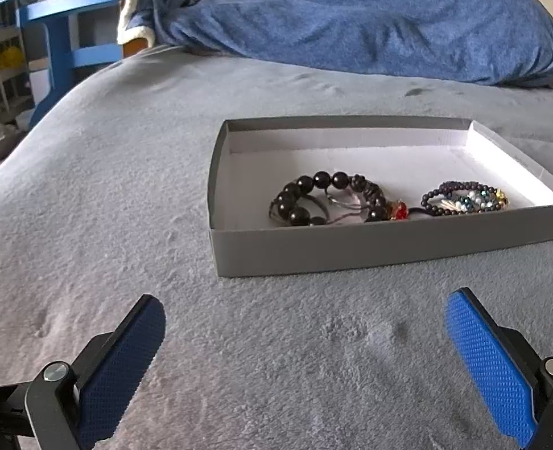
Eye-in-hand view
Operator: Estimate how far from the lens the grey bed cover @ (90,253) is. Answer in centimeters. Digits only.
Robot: 22
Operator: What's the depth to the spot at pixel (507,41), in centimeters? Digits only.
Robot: 74
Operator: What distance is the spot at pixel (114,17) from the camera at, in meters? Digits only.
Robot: 1.47
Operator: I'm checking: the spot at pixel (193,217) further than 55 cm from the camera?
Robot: no
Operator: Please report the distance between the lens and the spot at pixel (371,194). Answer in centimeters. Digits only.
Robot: 26
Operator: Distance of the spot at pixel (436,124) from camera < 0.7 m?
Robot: yes
